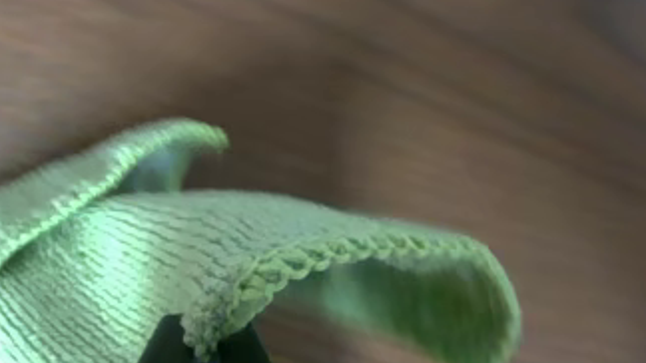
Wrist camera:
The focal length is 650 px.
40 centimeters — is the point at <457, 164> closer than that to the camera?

yes

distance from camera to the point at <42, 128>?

22.1 centimeters

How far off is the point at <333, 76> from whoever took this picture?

25.2 centimeters

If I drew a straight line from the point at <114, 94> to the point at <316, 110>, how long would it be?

7.7 centimeters

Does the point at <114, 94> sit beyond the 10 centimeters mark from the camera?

yes

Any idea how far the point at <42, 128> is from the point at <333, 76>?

11.2 centimeters

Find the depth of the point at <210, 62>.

23.8 centimeters

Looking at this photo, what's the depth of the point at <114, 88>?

22.8 centimeters

